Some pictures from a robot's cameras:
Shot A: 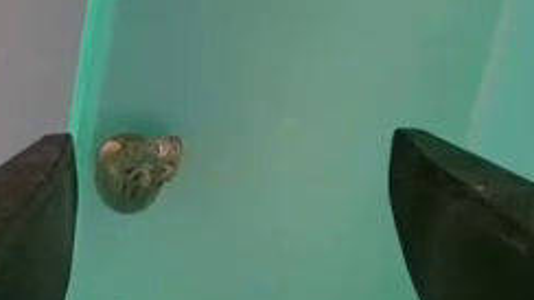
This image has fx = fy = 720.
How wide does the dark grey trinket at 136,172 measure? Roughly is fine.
2 centimetres
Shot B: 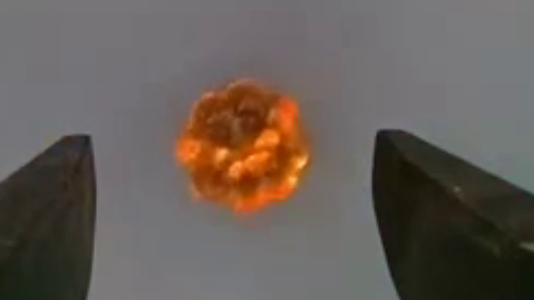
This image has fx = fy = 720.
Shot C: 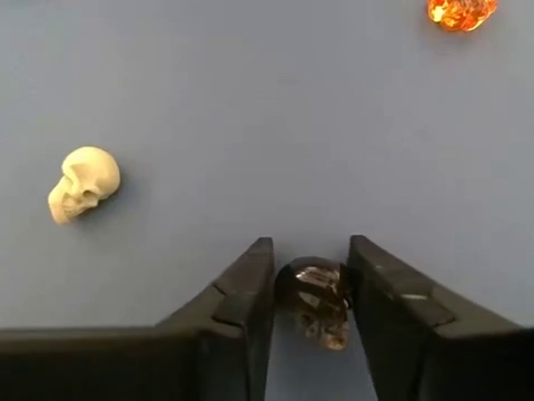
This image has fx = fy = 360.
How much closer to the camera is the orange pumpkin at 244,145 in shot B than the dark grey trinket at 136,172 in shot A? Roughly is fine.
7 centimetres
